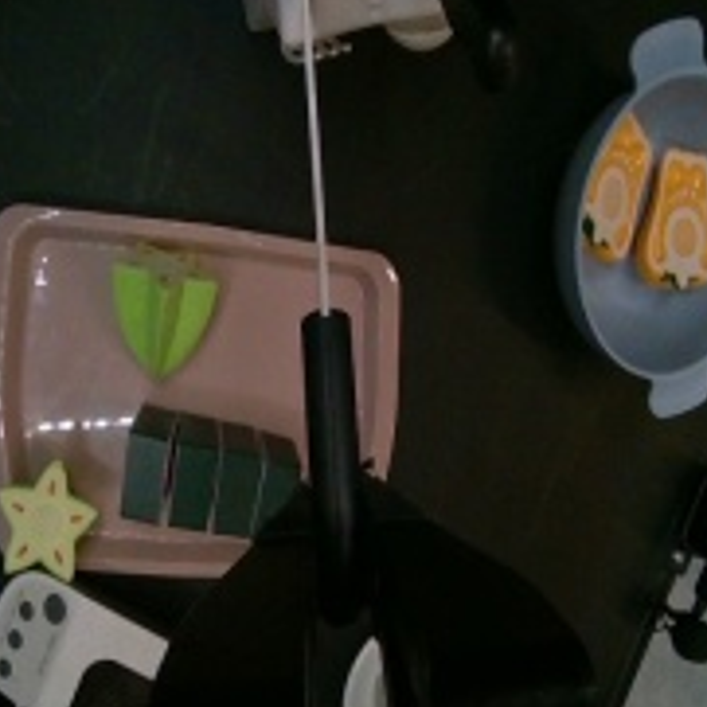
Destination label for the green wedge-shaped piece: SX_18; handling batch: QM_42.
Input: Depth-wise, which is further back, the point at pixel (60, 341) or the spot at (681, 591)? Use a full sentence.
Output: Looking at the point at pixel (60, 341) and the spot at (681, 591), the one further back is the spot at (681, 591).
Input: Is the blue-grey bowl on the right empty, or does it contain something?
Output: The bowl contains two orange pieces with a pale pattern.
Input: How far is the spot at (419, 310) located from the point at pixel (60, 341)? Use centimeters. Round it. Use a full sentence.
Output: The straight-line distance between the spot at (419, 310) and the point at pixel (60, 341) is 20 centimetres.
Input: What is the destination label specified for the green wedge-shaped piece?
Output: The specified destination label is SX_18.
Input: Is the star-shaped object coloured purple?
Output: No, it is not.
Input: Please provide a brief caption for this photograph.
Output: Robot gripper above toy food and dishes
